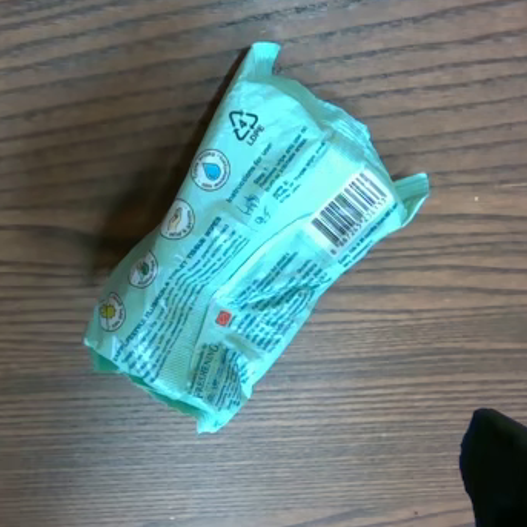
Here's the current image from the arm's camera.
Q1. Which direction along each gripper axis, and how far, to get the fingertips on the teal packet near (289, 198)?
A1. right 2.4 centimeters; up 1.7 centimeters; forward 8.3 centimeters

